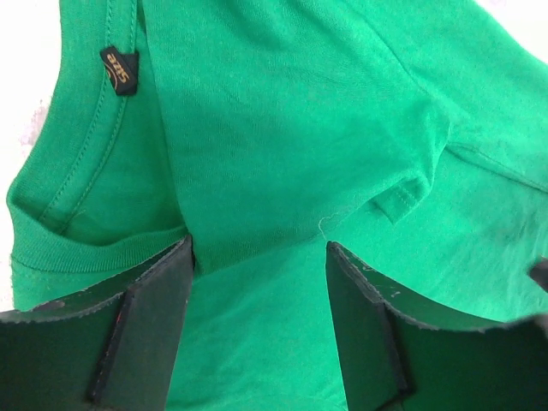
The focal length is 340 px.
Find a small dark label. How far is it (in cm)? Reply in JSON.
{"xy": [119, 69], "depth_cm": 13.2}
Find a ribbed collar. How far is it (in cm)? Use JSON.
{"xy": [51, 248], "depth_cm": 13.1}
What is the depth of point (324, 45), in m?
0.17
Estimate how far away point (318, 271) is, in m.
0.22
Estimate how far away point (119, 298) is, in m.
0.08
